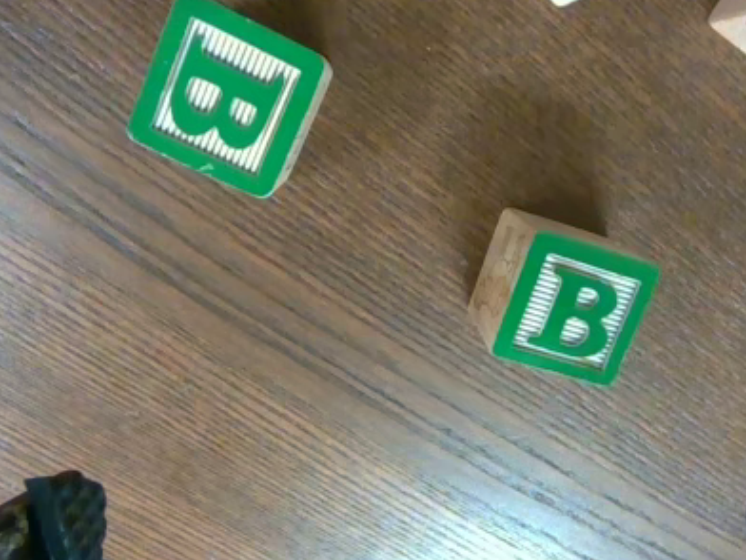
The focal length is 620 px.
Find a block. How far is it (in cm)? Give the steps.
Pixel: (236, 82)
Edges: (153, 62), (305, 132)
Apparent size = √((305 - 153)² + (132 - 62)²) = 167 px
True size ≈ 3.1 cm
Distance = focal length · true size / apparent size = 620 · 3.1 / 167 = 11.5 cm
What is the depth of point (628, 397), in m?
0.176
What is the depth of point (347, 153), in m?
0.153
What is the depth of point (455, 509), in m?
0.183
